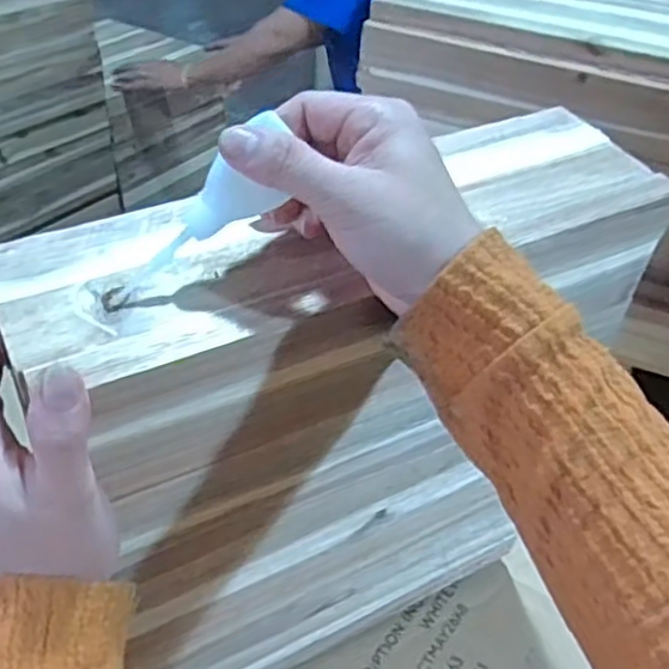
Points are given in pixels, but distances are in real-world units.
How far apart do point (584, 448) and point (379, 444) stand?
176mm

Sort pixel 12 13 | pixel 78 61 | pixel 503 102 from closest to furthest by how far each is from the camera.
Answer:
pixel 503 102 < pixel 12 13 < pixel 78 61

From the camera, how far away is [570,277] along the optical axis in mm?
425

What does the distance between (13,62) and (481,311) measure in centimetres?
128.7

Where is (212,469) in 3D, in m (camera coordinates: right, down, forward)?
(-0.059, 0.066, 0.373)

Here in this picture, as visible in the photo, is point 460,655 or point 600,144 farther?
point 460,655

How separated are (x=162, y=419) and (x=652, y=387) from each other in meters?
0.659

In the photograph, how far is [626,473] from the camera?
0.277m

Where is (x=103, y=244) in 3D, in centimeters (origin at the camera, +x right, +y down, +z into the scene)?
(-10.7, -4.1, 34.9)

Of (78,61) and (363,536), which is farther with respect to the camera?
(78,61)

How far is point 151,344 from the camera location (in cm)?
31.1

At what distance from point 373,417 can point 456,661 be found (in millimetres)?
318

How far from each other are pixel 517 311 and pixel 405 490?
0.772 ft

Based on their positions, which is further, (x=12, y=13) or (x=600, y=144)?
(x=12, y=13)

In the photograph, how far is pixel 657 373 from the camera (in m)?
0.809

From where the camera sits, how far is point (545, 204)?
1.309 feet

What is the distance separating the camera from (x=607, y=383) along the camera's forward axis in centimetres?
28.8

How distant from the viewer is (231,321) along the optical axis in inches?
12.69

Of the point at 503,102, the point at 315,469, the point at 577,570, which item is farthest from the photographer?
the point at 503,102

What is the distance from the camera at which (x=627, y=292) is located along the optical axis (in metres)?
0.465

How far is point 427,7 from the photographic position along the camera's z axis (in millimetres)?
689

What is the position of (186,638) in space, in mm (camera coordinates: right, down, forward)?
(-94, 192, 488)

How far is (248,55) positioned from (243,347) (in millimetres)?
1252
